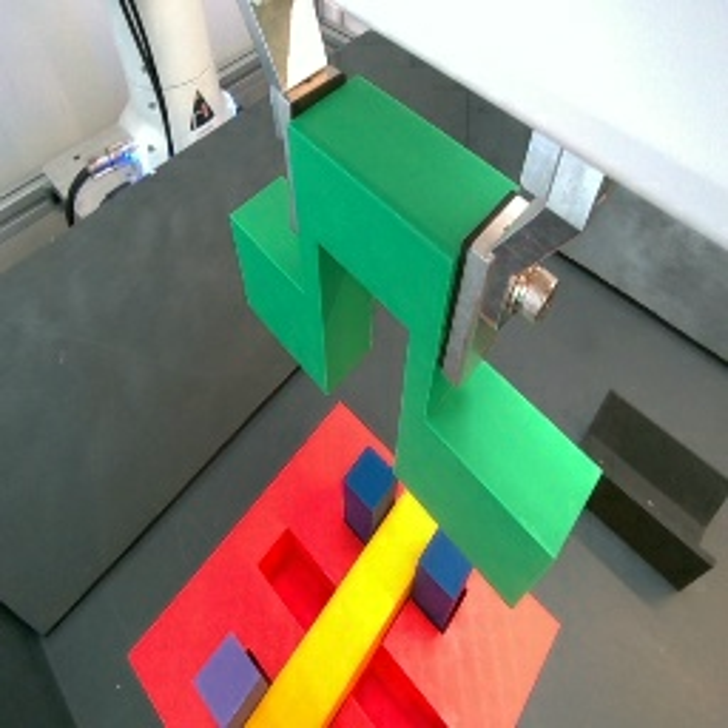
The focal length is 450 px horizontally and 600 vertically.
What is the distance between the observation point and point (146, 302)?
41.7cm

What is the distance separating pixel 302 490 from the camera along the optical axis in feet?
1.261

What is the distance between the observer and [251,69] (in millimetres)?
898

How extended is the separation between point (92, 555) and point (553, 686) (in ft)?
1.327

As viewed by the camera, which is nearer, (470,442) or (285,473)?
(470,442)

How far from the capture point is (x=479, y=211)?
0.124 metres

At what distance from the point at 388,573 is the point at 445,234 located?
24.8 cm

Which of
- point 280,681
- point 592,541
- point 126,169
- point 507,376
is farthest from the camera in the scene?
point 126,169

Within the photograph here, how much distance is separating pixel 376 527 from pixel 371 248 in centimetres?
23.6

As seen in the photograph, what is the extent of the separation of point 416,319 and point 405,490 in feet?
0.761

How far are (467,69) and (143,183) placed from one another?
41.4 cm

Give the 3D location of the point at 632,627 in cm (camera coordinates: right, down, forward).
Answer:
(24.0, 16.9, 38.2)

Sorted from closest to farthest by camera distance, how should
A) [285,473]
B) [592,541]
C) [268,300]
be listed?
1. [268,300]
2. [285,473]
3. [592,541]

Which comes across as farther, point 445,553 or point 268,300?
point 445,553

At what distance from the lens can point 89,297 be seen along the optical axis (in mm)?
392

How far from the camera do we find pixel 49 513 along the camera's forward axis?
37.6cm

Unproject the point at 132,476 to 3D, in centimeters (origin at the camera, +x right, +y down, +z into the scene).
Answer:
(-20.8, 7.6, 41.2)

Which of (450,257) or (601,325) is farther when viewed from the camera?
(601,325)

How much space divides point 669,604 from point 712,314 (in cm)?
26.8

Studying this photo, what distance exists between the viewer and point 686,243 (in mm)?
507

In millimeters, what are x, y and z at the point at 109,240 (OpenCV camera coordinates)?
(-222, -86, 400)

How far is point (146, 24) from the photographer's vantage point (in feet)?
1.569

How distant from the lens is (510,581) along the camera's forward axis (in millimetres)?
169
